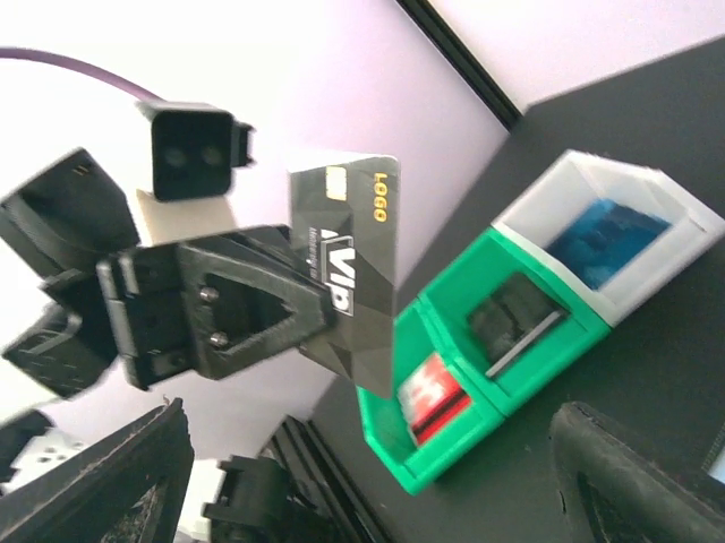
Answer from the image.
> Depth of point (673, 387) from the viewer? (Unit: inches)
The depth is 13.0 in.
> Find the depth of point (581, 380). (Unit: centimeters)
39.1 cm.
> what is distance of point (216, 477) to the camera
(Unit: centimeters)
Roughly 44.0 cm.
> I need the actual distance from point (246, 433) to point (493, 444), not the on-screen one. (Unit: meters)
About 0.493 m.
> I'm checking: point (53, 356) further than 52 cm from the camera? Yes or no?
no
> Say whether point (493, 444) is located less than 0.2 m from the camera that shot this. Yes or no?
no
